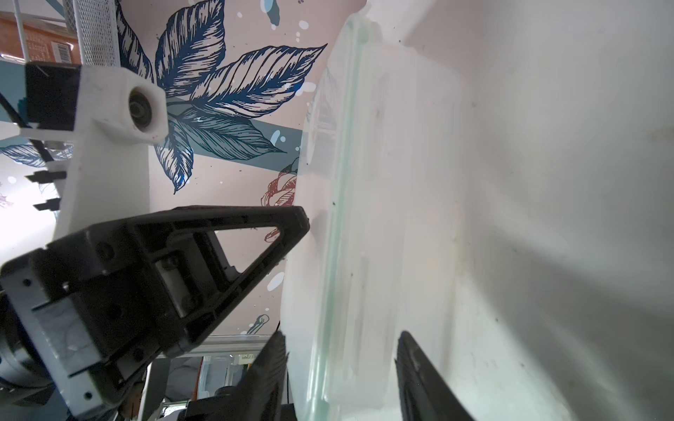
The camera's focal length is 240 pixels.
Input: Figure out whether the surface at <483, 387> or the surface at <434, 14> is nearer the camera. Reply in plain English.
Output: The nearer one is the surface at <483, 387>.
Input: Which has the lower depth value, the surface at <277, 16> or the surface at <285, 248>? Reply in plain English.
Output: That's the surface at <285, 248>.
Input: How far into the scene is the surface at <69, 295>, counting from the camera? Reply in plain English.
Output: I'd estimate 96 mm.
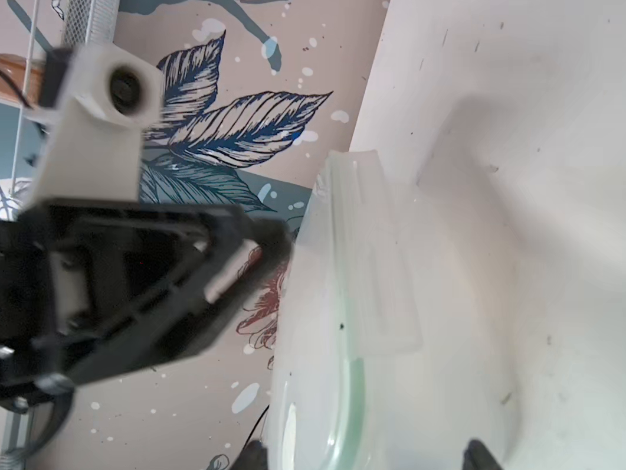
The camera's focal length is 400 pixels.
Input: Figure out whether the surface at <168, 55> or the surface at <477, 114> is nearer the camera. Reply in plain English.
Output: The nearer one is the surface at <477, 114>.
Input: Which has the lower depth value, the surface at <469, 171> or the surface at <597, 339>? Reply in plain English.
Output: That's the surface at <597, 339>.
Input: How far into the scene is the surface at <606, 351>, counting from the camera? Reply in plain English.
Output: I'd estimate 114 mm.
